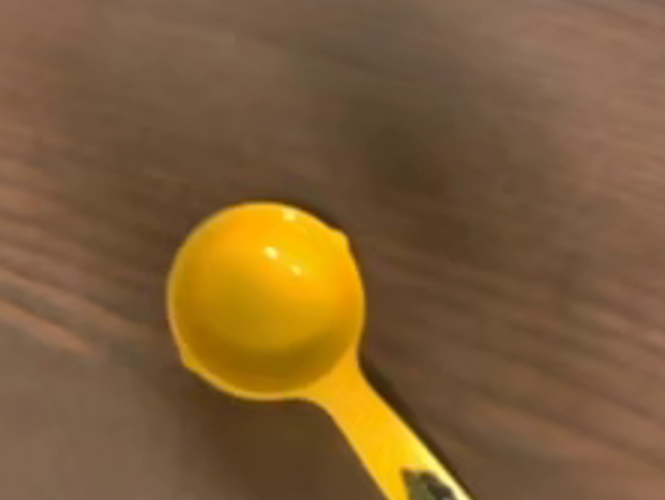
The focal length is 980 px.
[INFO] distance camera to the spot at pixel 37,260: 13.7 inches
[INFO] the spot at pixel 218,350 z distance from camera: 12.5 inches
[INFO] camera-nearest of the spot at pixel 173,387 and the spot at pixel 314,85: the spot at pixel 173,387
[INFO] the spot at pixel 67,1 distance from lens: 15.5 inches
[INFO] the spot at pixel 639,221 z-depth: 15.0 inches
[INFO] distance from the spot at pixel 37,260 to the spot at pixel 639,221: 8.9 inches
